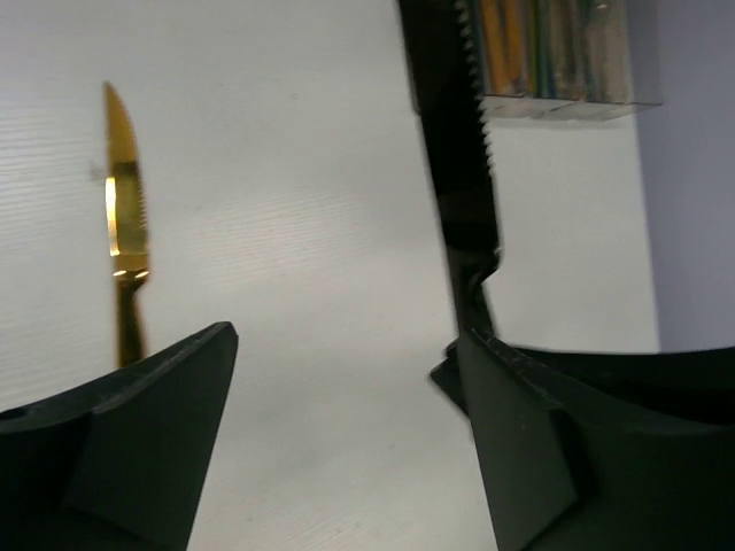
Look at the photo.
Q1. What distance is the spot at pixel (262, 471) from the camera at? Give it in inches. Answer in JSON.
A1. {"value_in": 12.5}

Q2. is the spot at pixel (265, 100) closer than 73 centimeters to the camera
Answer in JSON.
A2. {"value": true}

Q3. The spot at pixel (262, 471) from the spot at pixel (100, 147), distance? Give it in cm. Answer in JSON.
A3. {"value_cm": 23.5}

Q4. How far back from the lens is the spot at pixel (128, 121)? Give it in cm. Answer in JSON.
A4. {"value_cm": 26.6}

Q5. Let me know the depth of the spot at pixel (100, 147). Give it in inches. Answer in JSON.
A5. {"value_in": 10.2}

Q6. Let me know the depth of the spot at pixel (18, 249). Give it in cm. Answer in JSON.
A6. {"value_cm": 24.0}

